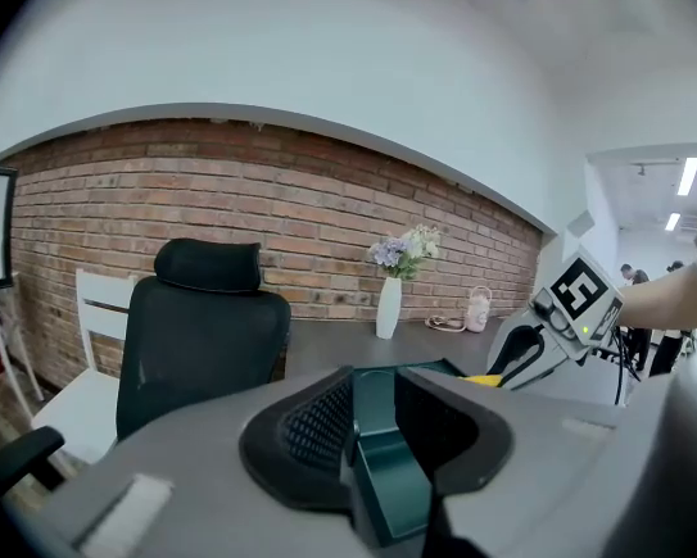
How far is it from the spot at pixel column 464, row 358 over to the spot at pixel column 519, row 199? Measure in centimeters. No need to be exact. Tell me briefly. Roughly 90cm in a straight line.
How far does the camera sit from the spot at pixel column 244, row 146? Measure in centimeters. No need to be exact. Tell me briefly. It's roughly 55cm from the lens.
Compare the depth of the spot at pixel column 464, row 358 and the spot at pixel column 366, row 263; which is closer to the camera? Tell me briefly. The spot at pixel column 464, row 358 is closest.
Please report the distance between the lens and the spot at pixel column 249, row 353. Measure in centimeters. No need to be exact. Tell me briefly. The spot at pixel column 249, row 353 sits about 44cm away.
At what distance from the camera does the spot at pixel column 245, row 402 appear? Measure in centimeters. No need to be exact. Tell me briefly. It's about 7cm away.
